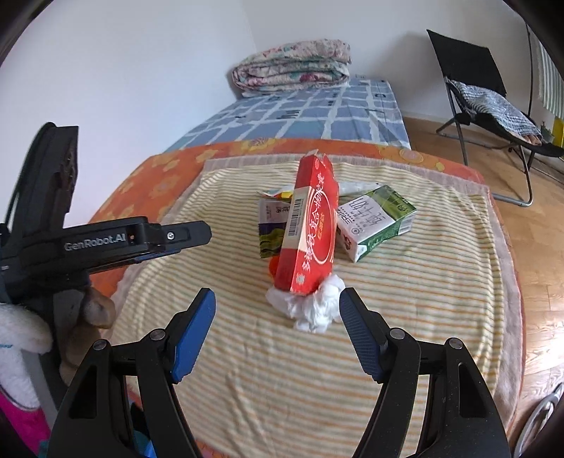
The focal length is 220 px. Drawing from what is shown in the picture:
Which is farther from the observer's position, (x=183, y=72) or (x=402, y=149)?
(x=183, y=72)

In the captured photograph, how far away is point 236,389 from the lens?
0.183 m

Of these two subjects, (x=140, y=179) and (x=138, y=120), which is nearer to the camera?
(x=140, y=179)

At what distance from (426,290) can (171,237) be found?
26.7cm

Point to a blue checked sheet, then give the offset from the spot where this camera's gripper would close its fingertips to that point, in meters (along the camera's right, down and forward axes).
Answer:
(317,109), offset (0.159, -0.534, 0.628)

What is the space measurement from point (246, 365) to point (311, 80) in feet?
4.440

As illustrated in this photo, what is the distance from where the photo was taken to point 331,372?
0.587ft

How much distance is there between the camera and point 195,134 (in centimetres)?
89.0

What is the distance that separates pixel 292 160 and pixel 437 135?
127.9cm

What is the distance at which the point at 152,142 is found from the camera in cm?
80.6

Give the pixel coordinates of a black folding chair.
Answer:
(470, 63)

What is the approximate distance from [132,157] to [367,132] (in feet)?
2.948

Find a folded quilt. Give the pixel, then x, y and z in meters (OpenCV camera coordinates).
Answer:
(293,67), at (0.090, -0.975, 0.995)

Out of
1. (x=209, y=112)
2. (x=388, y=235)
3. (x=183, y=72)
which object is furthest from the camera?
(x=209, y=112)

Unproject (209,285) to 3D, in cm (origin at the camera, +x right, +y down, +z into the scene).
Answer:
(-9.1, 7.0, 27.6)

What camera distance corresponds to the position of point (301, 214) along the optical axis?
0.631 ft

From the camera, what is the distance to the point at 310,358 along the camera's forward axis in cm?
19.4

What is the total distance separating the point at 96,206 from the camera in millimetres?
624

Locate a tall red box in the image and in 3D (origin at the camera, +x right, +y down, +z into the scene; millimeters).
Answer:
(310, 229), at (30, -4, 197)

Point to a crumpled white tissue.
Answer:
(310, 307)

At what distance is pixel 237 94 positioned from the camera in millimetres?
1247

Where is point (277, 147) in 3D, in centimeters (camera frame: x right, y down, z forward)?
(-0.1, -22.0, 52.1)

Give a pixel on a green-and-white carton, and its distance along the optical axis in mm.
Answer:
(377,220), 238 mm
